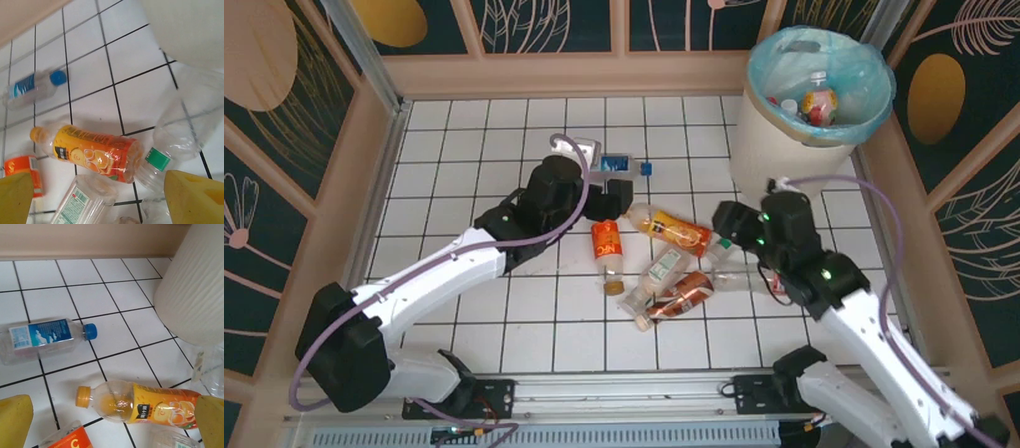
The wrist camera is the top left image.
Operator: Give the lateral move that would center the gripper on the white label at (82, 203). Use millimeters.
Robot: My estimate is 17 mm left.
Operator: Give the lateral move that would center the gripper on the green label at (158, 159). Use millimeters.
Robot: My estimate is 77 mm right.
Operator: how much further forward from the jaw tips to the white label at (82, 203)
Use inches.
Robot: Roughly 3.8 in.
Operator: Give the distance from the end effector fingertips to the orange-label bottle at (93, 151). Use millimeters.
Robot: About 162 mm straight-line.
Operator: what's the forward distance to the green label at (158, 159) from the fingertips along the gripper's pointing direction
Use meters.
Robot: 0.109 m along the approach axis.
